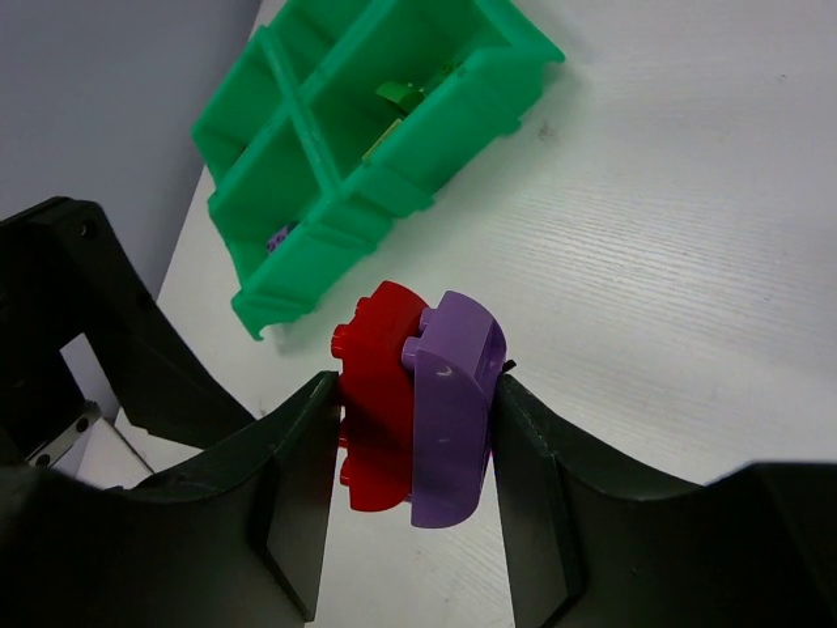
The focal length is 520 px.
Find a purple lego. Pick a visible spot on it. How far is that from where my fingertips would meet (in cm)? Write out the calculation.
Where the fingertips would meet: at (414, 384), depth ≈ 14.9 cm
Purple lego: at (458, 356), depth ≈ 12.5 cm
Ahead = object depth - fingertip depth = 12.5 - 14.9 = -2.4 cm
Right of the fingertips ≈ 1.1 cm
Down from the fingertips ≈ -1.0 cm
Total distance = sqrt(ahead^2 + right^2 + down^2) = sqrt((-2.4)^2 + 1.1^2 + (-1.0)^2) = 2.8 cm
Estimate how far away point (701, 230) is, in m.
0.298
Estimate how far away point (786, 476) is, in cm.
3.4
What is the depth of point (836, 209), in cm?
26.2
